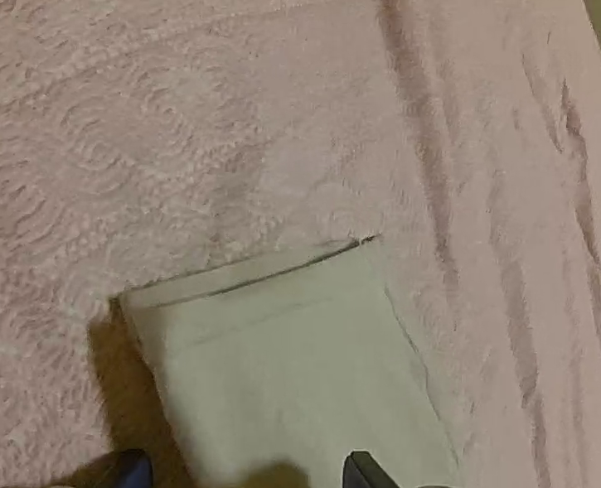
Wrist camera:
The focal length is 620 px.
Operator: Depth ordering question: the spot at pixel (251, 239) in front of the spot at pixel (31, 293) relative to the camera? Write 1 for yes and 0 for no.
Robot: 0
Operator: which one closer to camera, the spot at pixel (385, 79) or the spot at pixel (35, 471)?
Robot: The spot at pixel (35, 471).
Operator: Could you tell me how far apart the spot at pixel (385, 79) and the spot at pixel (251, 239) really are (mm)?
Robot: 141 millimeters.
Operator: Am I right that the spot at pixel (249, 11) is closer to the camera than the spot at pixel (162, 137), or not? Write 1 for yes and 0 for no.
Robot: 0
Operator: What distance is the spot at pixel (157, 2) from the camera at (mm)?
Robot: 187 millimeters.
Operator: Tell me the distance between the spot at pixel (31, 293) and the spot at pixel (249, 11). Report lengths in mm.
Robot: 142 millimeters.
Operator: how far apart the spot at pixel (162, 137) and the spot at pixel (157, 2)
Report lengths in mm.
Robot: 49 millimeters.
